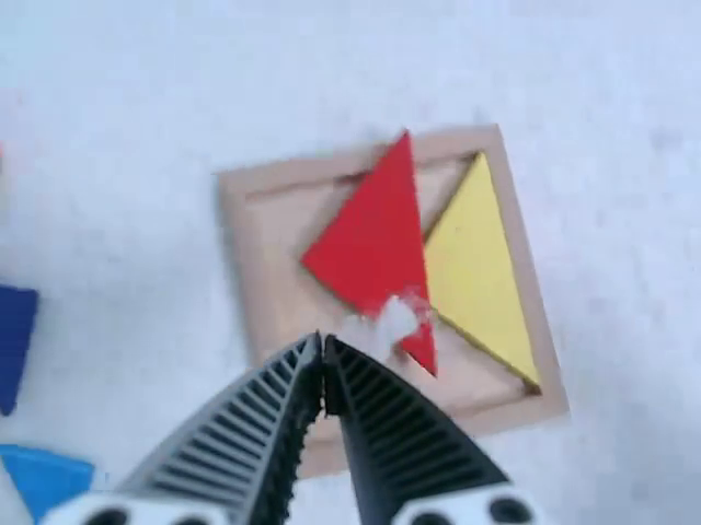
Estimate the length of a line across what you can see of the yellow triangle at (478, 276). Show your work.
Actual size ~ 3.7 cm
Edge pixels: (430, 288), (513, 269)
Size in pixels = sqrt((513 - 430)**2 + (288 - 269)**2) = 85 px
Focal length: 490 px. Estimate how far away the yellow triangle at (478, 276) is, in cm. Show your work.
Depth = focal length * actual size / size in pixels = 490 * 3.7 / 85 = 21.3 cm
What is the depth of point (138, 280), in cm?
20.2
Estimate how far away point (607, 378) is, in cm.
21.6
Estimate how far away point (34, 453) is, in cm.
18.5
